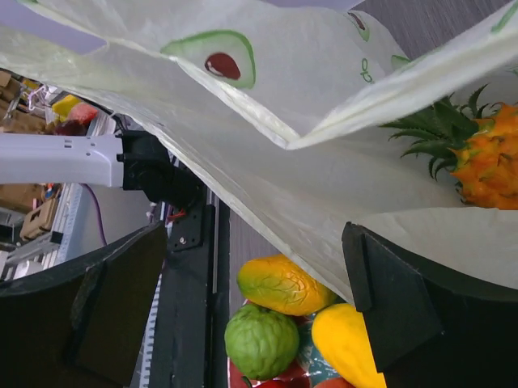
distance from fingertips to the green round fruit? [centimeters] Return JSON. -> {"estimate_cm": 19.1}
